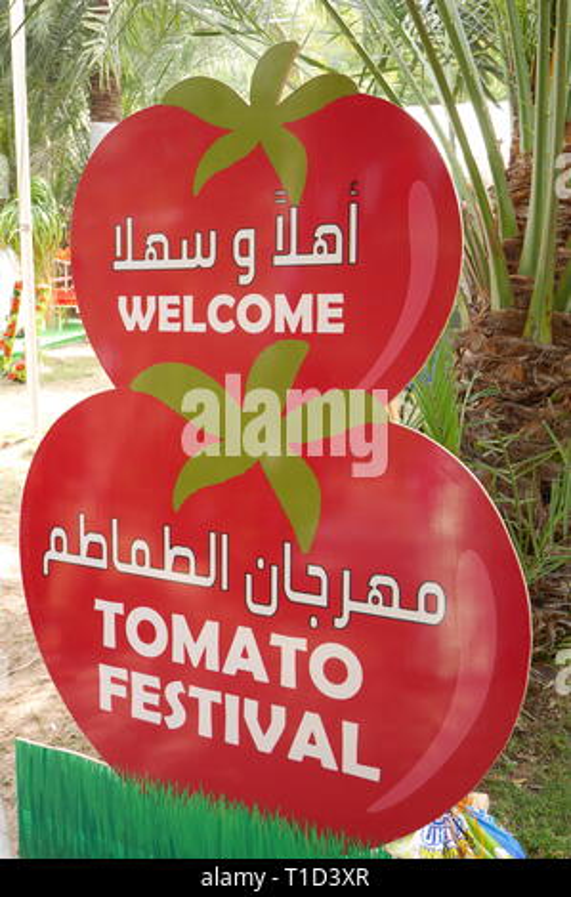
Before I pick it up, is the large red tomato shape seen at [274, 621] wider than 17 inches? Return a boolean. True
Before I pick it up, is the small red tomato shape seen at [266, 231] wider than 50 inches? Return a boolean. False
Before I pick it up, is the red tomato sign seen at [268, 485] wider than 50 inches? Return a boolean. False
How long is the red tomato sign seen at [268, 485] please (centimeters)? I'd say 114.5 centimeters.
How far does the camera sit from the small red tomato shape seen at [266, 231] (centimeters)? About 218.9 centimeters.
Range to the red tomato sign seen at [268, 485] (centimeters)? The red tomato sign seen at [268, 485] sits about 223.6 centimeters away.
